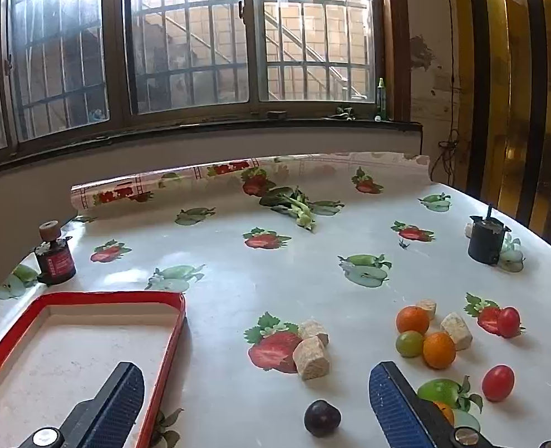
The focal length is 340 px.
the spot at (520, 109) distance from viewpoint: 116.0 cm.
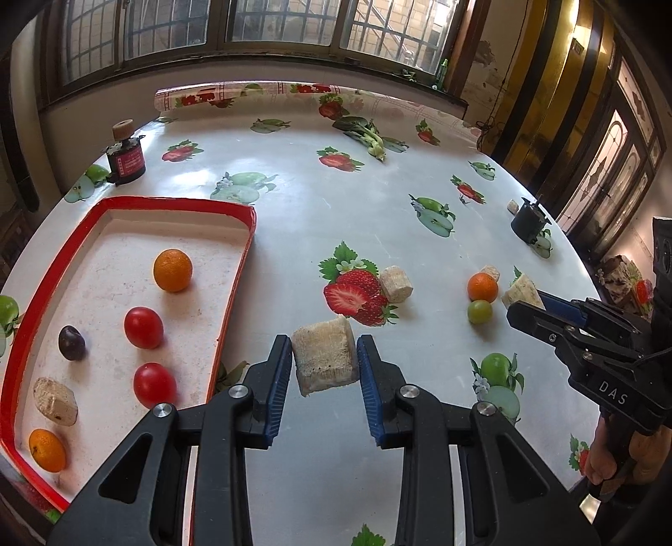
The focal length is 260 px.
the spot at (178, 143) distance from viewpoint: 37.4 cm.
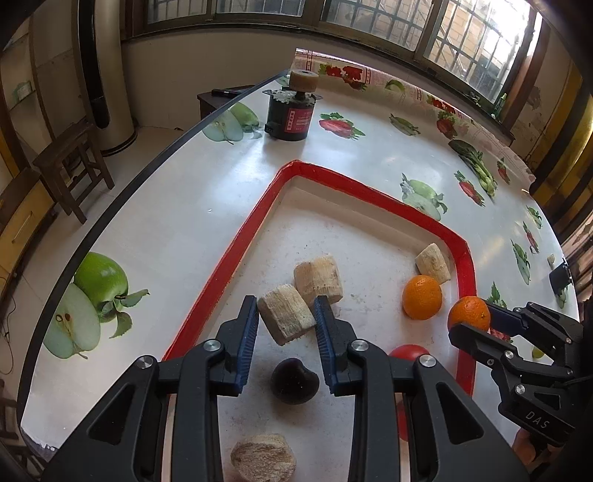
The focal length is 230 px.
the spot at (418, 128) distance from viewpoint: 41.1 cm.
